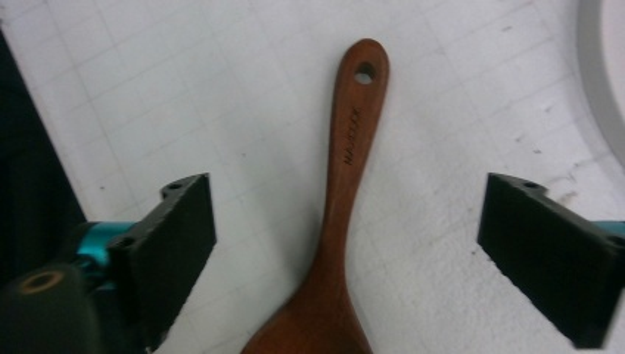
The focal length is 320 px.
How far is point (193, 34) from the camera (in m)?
0.158
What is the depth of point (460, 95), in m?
0.149
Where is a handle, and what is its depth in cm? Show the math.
Position in the image: (363, 70)
Edge pixels: (328, 246), (369, 39)
Apparent span = √((369 − 328)² + (246 − 39)²) = 211 px
Physical span ≈ 9.5 cm
Distance = focal length × physical span / apparent span = 320 × 9.5 / 211 = 14.4 cm
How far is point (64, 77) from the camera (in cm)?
16.3
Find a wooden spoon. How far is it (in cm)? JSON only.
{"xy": [313, 326], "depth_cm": 14.2}
